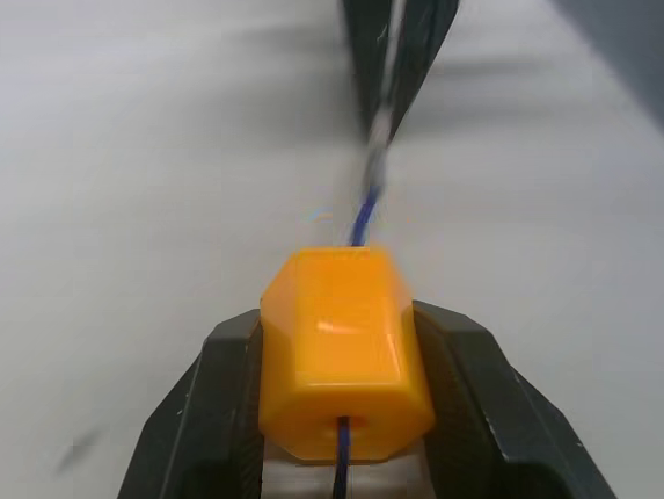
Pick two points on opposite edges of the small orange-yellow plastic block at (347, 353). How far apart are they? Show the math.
Physical size ≈ 2.8 cm
Edges: (263, 353), (418, 353)
Size in the image = 418 − 263 = 155 px
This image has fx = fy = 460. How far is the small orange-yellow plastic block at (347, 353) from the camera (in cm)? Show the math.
Distance = focal length × physical size / size in the image = 460 × 2.8 / 155 = 8.3 cm
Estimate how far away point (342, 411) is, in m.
0.076
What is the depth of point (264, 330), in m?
0.088
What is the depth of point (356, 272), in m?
0.089
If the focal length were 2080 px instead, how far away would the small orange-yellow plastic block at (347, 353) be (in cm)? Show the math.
Distance = focal length × physical size / size in the image = 2080 × 2.8 / 155 = 37.6 cm
